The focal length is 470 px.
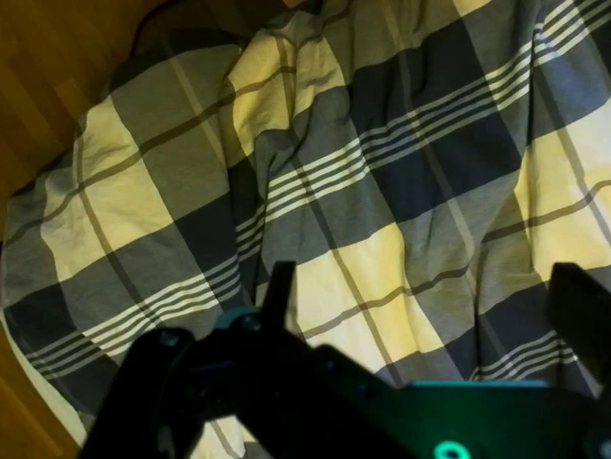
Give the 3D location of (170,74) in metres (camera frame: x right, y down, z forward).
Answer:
(-0.140, -0.160, 0.495)

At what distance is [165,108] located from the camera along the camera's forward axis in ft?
1.62

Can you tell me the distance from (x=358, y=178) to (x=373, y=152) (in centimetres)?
3.0

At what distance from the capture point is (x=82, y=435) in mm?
607

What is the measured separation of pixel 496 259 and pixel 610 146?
150 mm

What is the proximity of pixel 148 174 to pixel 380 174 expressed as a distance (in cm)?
24.2

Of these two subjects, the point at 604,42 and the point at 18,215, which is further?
the point at 18,215

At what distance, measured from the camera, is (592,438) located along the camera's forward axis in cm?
6.9

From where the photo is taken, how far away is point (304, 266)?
509 millimetres

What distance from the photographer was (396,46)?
0.45 m

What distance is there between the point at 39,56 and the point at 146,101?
0.92 m

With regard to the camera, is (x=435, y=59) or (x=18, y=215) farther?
(x=18, y=215)

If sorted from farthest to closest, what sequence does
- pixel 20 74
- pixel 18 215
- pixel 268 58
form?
pixel 20 74
pixel 18 215
pixel 268 58

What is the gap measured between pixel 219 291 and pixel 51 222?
213 mm

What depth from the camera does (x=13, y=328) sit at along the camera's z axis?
1.845ft

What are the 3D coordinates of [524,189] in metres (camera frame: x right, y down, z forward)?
(0.218, -0.040, 0.454)

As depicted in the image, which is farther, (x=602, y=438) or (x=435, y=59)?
(x=435, y=59)

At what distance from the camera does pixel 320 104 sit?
1.524ft

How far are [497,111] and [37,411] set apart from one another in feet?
5.67

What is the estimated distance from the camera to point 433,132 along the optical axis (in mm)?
453

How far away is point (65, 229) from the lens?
534mm

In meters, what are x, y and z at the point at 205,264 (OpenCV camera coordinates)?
(-0.106, 0.037, 0.501)

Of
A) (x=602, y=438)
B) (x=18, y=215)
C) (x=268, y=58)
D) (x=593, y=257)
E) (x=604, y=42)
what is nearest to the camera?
(x=602, y=438)
